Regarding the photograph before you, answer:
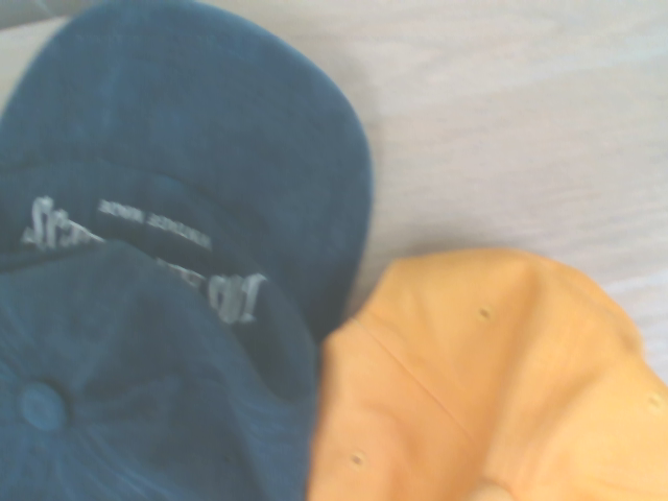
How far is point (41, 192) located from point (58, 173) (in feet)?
0.03

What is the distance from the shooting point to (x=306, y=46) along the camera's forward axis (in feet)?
0.90

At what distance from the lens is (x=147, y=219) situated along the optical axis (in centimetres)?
25.2

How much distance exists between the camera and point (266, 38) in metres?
0.26

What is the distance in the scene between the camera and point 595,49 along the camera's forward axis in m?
0.28

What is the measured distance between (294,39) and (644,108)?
0.506ft

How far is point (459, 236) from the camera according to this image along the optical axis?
274 millimetres

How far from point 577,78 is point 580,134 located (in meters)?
0.02

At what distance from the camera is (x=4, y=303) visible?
20.7 centimetres

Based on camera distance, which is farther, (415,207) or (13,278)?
(415,207)

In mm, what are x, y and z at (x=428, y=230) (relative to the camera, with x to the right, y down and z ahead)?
(40, -6, 274)

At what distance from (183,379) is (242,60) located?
131 millimetres

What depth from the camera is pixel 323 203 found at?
264 mm

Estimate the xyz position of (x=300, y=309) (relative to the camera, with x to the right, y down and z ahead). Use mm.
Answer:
(-15, 27, 263)

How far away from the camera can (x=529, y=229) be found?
0.28 metres

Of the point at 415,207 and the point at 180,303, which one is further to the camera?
the point at 415,207

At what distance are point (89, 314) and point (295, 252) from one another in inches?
3.42

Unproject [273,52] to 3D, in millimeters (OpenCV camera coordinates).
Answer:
(-25, -79, 262)

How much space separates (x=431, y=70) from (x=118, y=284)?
0.16 meters

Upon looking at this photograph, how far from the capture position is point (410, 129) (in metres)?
0.27
